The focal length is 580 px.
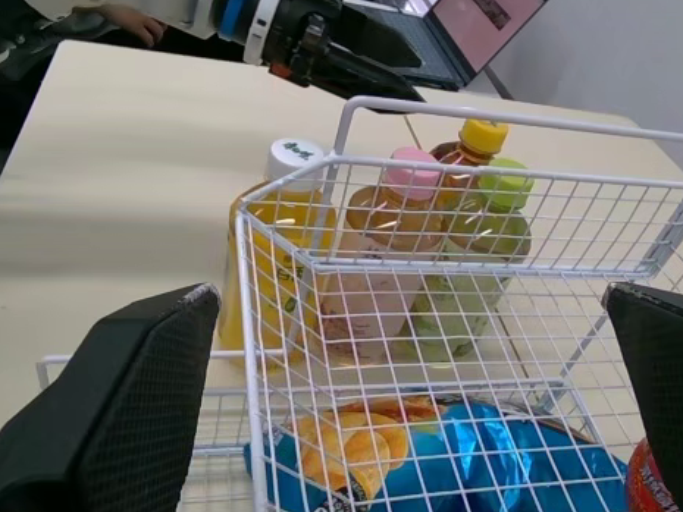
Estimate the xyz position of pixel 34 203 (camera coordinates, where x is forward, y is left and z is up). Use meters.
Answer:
(0.457, 0.240, 0.041)

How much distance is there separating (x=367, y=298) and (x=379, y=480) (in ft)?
0.435

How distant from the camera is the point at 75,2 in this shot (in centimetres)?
33.8

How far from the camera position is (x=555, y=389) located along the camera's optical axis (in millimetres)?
371

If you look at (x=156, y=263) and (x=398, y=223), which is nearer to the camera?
(x=398, y=223)

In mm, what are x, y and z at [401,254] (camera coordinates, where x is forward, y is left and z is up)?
(317, -33, 1)

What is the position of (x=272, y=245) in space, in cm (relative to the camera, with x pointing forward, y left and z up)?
(24.7, 2.9, 0.4)

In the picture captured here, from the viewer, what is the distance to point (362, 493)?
0.783 ft

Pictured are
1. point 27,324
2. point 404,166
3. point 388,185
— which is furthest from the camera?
point 27,324

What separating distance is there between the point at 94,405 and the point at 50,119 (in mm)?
557

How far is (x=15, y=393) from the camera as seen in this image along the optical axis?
1.114 feet

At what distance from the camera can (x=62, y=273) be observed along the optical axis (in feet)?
1.349

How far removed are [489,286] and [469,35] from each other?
38.47 inches

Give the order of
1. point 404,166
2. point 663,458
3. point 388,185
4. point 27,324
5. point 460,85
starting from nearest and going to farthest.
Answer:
point 663,458 → point 404,166 → point 388,185 → point 27,324 → point 460,85

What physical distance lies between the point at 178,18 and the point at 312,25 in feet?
0.281

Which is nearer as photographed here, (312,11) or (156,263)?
(312,11)

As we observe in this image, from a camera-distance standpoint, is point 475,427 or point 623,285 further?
point 475,427

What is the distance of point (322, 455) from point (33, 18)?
0.299m

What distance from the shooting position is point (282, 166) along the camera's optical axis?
0.297m

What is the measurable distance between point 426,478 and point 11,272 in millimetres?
318

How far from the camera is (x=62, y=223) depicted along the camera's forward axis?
17.59 inches

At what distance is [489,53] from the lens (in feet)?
3.686

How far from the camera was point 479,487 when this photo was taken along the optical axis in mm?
254
